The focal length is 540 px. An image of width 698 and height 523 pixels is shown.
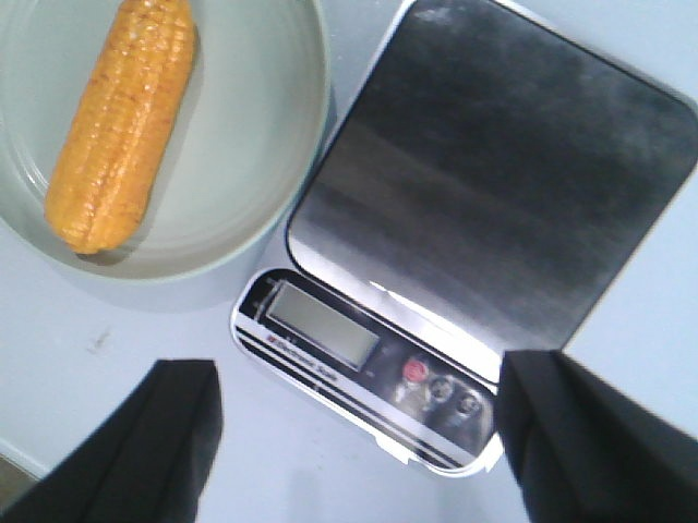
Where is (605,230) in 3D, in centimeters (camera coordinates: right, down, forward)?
(11.1, -0.8, 23.0)

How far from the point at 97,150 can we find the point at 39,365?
0.484 ft

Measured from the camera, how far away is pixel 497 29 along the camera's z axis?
0.227 metres

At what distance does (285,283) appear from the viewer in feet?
0.872

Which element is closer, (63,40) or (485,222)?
(485,222)

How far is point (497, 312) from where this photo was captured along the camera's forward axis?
0.240m

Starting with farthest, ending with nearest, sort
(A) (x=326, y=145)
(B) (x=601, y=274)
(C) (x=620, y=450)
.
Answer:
(A) (x=326, y=145) → (B) (x=601, y=274) → (C) (x=620, y=450)

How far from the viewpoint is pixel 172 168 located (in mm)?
285

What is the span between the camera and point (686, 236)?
26.3 cm

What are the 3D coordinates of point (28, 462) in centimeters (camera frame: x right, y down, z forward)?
(-19.0, 12.9, 32.5)

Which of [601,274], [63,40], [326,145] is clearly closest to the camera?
[601,274]

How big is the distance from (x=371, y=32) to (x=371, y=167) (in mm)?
77

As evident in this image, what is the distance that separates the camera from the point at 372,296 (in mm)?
249

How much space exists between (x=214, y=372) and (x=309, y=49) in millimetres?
191

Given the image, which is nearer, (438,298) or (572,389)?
(572,389)

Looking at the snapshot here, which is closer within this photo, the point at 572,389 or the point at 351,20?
the point at 572,389

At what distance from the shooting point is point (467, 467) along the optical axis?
0.866 feet

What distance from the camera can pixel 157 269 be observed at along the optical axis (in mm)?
273

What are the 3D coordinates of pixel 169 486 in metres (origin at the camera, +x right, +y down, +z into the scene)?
(-0.026, 0.035, 0.079)

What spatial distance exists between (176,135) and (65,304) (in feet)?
0.392

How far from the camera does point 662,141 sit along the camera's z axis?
223mm

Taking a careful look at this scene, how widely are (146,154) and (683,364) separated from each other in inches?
11.17

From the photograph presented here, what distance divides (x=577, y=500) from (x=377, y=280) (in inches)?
6.87
